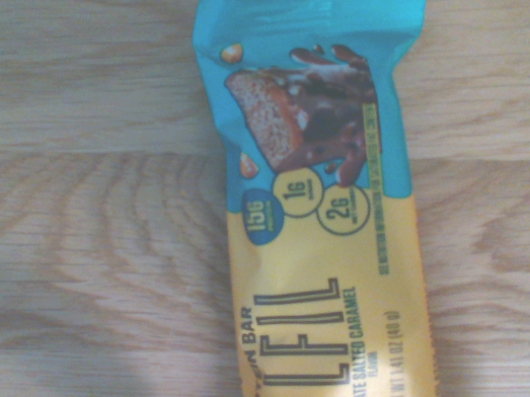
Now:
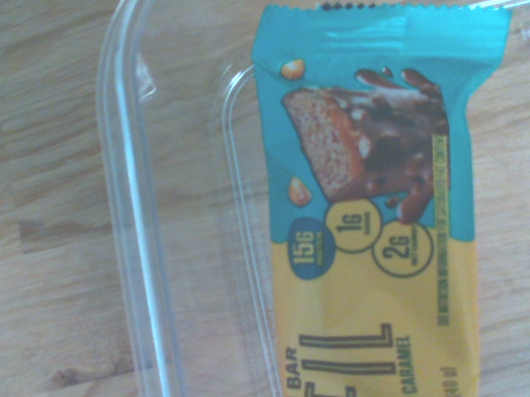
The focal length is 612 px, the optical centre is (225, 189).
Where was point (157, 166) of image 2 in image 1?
out of view
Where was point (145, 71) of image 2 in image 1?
out of view
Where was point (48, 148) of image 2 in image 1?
out of view
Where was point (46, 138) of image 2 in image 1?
out of view
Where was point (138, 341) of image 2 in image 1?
out of view
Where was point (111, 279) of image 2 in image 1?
out of view
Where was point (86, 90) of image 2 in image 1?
out of view
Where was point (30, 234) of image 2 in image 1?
out of view
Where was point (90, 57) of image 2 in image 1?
out of view
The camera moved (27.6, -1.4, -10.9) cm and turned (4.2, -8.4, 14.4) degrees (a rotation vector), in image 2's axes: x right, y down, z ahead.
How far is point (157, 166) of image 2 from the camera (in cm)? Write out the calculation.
Match in image 1: out of view, so can't triangulate
Depth: about 25.1 cm
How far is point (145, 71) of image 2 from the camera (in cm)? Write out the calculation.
Match in image 1: out of view, so can't triangulate
Depth: about 25.4 cm
